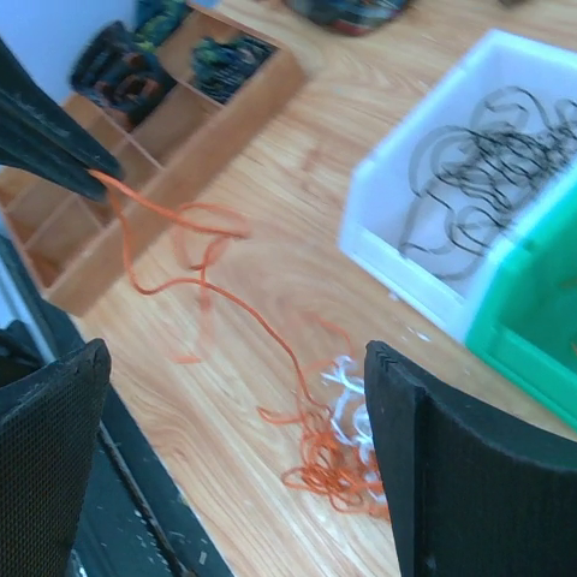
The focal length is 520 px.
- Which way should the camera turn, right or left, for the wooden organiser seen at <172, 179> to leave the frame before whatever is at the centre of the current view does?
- Right
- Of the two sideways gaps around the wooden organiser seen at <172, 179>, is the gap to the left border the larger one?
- No
